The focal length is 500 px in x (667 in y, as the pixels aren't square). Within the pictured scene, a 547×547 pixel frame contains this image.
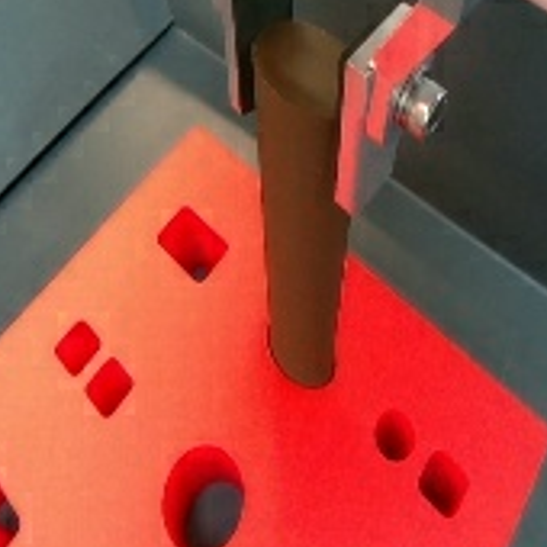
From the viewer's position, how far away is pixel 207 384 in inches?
9.50

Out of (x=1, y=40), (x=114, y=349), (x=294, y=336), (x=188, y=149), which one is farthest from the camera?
(x=1, y=40)

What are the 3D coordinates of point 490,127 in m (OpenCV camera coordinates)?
(0.127, -0.065, 0.288)

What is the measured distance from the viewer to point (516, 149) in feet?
0.934

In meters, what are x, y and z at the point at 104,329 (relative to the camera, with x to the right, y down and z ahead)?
(-0.085, 0.021, 0.254)

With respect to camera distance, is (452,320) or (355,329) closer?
(355,329)

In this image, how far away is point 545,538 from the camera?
25.6 centimetres

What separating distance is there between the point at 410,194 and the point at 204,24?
19.2 centimetres

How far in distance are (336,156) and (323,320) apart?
0.242 feet

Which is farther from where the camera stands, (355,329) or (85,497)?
(355,329)

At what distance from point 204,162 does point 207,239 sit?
0.035 meters

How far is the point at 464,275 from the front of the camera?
12.39 inches

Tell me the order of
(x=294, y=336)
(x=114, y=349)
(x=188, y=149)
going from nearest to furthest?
(x=294, y=336)
(x=114, y=349)
(x=188, y=149)

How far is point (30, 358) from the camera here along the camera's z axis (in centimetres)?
24.9

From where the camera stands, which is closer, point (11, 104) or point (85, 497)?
point (85, 497)

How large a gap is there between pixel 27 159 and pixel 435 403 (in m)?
0.297

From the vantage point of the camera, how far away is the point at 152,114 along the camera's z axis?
14.77 inches

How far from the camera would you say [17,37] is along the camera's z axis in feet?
1.153

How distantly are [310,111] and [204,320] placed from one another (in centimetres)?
14.3

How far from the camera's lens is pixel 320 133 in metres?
0.131

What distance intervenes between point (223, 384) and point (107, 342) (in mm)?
61

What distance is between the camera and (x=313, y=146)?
0.135 metres

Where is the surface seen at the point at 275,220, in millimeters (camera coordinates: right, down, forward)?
(1, -13, 164)
